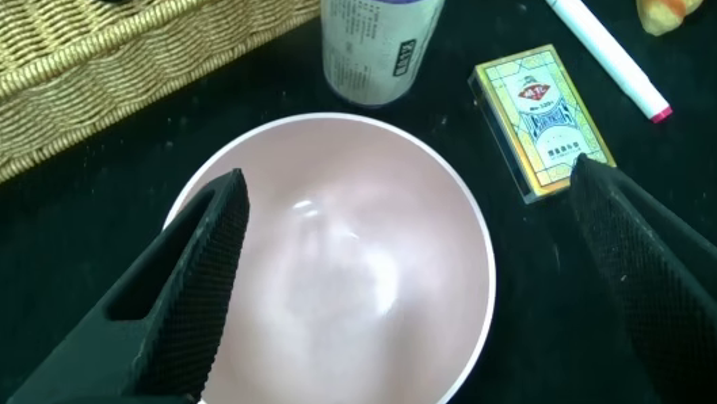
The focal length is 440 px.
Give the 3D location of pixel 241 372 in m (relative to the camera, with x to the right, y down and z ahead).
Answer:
(-0.057, 0.083, 0.217)

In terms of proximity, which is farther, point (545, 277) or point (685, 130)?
point (685, 130)

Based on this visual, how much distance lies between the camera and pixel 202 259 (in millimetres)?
88

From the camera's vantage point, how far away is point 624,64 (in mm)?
301

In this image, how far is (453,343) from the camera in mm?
204

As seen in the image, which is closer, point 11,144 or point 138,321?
point 138,321

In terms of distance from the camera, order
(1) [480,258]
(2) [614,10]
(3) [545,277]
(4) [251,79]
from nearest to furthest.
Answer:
(1) [480,258]
(3) [545,277]
(4) [251,79]
(2) [614,10]

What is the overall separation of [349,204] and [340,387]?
0.100m

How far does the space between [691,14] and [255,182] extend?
36.6cm

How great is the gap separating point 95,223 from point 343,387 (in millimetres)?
172

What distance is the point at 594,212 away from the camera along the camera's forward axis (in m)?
0.104

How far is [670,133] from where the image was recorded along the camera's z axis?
30.4 centimetres

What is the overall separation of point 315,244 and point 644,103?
0.249 meters

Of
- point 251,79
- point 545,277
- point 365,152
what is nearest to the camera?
point 365,152

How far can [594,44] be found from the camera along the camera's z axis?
12.12 inches

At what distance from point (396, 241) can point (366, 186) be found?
0.037 meters

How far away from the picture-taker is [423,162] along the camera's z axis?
0.215 metres

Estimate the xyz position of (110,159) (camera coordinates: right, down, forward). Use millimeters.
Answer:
(-152, -26, 272)

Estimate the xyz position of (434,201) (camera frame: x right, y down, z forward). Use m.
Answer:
(0.039, 0.000, 0.224)

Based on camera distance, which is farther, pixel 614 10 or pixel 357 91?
pixel 614 10

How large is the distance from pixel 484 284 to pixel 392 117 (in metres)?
0.136

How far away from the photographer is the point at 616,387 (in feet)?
0.836

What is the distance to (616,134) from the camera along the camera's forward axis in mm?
301
